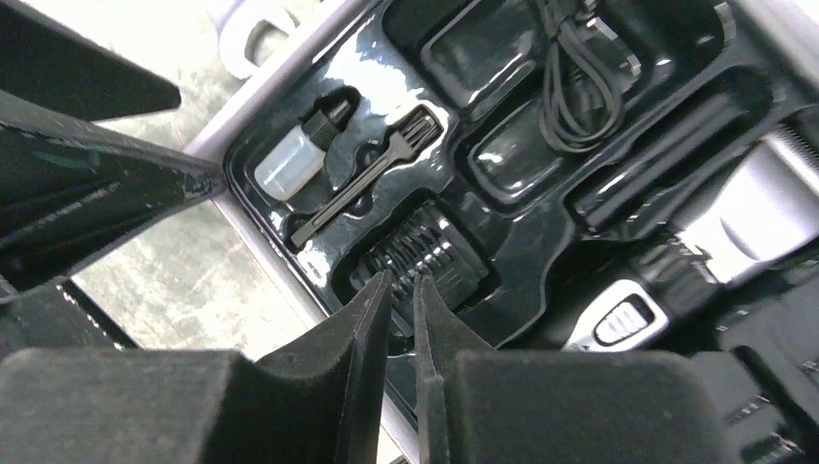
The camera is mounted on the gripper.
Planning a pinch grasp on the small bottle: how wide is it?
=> Somewhere near 0.8 inches.
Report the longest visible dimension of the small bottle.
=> Approximately 2.2 inches.
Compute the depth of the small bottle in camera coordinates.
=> Looks like 7.2 inches.
